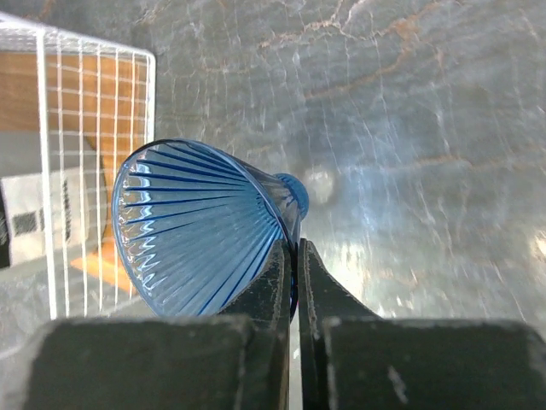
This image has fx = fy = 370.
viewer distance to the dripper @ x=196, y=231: 19 centimeters
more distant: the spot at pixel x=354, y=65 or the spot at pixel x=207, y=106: the spot at pixel x=207, y=106
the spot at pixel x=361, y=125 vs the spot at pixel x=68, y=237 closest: the spot at pixel x=361, y=125
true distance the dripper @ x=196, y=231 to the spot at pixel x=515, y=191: 16 centimeters
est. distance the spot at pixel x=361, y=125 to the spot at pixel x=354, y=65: 3 centimeters
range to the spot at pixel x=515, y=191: 17 centimeters
